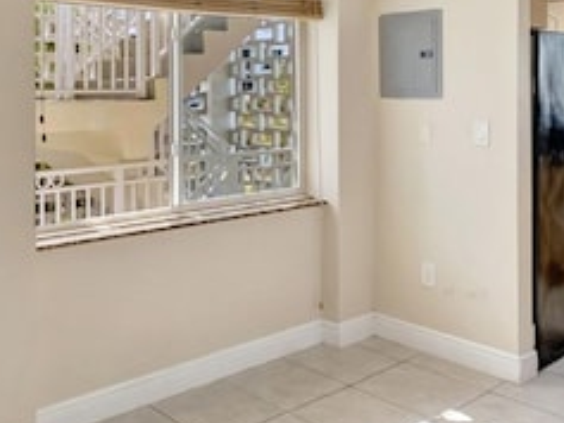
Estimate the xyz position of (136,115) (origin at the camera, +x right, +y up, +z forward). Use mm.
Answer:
(-712, 472, 3324)

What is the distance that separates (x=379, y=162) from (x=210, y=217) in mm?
1170

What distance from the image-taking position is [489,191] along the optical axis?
12.4 ft

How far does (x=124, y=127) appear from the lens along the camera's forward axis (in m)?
3.30

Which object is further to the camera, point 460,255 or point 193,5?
point 460,255

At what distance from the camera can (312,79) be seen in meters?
3.96

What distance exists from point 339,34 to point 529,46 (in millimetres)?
931

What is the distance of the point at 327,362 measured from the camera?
154 inches

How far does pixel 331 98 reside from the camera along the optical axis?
153 inches

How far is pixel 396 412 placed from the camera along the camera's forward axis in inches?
134

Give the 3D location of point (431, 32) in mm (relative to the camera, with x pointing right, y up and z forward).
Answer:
(775, 965, 3799)

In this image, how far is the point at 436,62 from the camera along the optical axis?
3.82 m

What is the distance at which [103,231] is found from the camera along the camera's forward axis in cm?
308

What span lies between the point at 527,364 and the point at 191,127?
2.05 meters

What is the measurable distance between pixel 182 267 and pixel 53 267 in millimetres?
694

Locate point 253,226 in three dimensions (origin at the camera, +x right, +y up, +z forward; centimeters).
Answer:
(-16, -7, 370)

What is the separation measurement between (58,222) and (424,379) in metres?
1.98

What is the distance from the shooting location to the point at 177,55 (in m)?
3.38

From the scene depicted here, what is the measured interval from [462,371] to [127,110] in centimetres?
216

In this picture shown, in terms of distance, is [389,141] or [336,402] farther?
[389,141]
